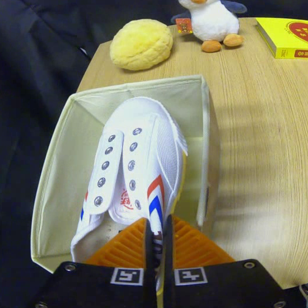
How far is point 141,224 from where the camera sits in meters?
0.13

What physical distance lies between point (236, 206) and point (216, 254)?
217 millimetres

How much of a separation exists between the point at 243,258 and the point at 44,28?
1114mm

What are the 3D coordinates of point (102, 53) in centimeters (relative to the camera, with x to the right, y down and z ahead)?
(-18.9, -40.9, 58.9)

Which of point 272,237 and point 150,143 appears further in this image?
point 272,237

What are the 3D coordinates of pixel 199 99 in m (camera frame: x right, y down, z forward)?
(0.052, -0.072, 0.211)

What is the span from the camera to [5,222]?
1.911ft

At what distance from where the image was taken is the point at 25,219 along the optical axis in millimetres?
687

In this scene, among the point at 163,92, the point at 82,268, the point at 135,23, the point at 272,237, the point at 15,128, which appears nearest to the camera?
the point at 82,268

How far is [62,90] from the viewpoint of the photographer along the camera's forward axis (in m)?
0.88

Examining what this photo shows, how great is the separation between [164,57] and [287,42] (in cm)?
31.0

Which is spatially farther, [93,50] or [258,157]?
[93,50]

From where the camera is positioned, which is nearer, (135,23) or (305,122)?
(305,122)

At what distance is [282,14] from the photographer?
0.37 metres

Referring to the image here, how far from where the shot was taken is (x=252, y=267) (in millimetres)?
65

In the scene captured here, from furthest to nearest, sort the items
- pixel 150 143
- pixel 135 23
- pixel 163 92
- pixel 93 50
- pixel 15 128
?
pixel 93 50, pixel 15 128, pixel 135 23, pixel 163 92, pixel 150 143

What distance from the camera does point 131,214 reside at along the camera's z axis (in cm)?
14.8

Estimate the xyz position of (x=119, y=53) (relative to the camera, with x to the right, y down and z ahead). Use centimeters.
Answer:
(-8.5, -27.0, 39.5)

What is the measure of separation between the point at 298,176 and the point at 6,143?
3.112 feet

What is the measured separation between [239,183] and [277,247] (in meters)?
0.14

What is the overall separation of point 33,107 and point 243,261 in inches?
38.86

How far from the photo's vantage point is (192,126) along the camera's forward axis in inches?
10.87

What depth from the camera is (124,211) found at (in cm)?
15.1
